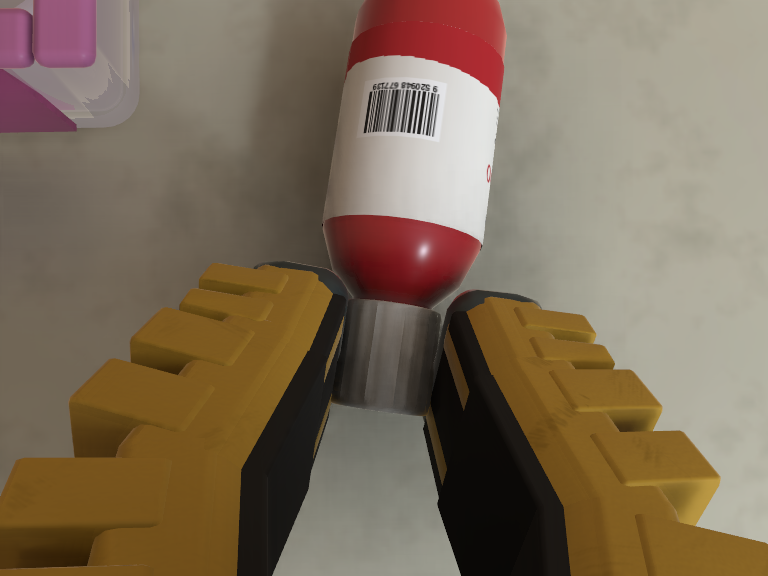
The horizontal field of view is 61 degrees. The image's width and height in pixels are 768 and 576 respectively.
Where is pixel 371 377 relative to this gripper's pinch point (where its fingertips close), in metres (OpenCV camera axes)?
(-0.003, -0.001, 0.001)

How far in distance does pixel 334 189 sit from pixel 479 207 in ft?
0.091

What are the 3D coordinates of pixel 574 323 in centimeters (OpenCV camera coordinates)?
(3.3, 0.6, 11.2)

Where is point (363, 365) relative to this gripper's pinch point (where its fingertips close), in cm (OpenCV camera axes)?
(-0.4, -0.3, 0.2)

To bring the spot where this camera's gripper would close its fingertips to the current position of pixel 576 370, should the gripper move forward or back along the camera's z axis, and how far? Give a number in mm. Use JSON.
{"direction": "back", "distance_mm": 18}

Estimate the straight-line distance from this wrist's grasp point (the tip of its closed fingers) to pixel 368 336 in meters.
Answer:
0.009

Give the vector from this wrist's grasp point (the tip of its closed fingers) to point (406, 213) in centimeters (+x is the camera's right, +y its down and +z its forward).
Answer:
(0.3, -3.0, -0.2)

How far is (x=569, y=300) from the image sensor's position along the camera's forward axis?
160mm

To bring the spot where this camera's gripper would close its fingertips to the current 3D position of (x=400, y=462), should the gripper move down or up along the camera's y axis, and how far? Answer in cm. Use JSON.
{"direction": "down", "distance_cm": 2.4}

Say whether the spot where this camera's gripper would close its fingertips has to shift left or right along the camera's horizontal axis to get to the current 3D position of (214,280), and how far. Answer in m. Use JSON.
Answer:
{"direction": "left", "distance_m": 0.028}

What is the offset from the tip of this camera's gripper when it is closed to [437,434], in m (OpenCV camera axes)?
(0.009, 0.009, 0.000)

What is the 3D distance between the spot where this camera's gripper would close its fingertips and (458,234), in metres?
0.030

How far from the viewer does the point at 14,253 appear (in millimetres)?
153

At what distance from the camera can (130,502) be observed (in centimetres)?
6.6

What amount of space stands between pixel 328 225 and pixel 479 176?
0.030 m

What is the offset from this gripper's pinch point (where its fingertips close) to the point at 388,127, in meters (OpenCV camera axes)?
(0.000, -0.046, 0.002)

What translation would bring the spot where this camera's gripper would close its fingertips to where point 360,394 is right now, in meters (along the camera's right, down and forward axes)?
(-0.005, 0.002, 0.001)

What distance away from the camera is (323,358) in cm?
9.7

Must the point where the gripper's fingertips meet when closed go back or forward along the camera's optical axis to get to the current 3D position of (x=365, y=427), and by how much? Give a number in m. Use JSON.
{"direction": "forward", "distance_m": 0.037}

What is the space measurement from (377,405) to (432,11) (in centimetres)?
7.4
